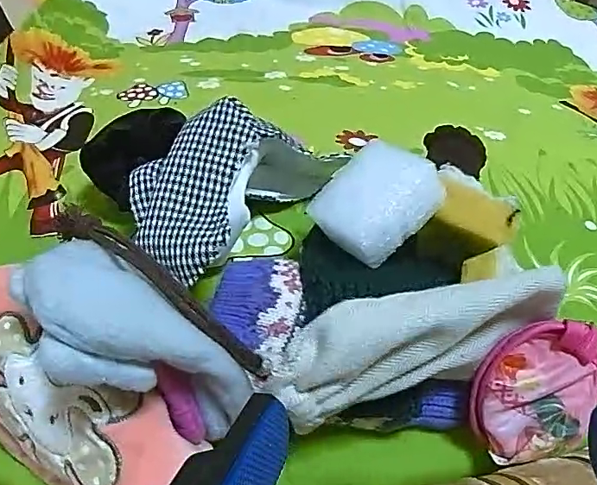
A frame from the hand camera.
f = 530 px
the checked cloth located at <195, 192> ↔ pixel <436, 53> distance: 0.409 meters
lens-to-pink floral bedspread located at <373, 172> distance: Not in the image
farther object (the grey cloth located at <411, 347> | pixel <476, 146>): Pixel <476, 146>
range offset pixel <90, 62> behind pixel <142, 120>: 0.152 meters
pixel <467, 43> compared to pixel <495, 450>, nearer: Pixel <495, 450>
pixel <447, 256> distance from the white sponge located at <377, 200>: 0.054 meters
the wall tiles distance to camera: No wall tiles in view
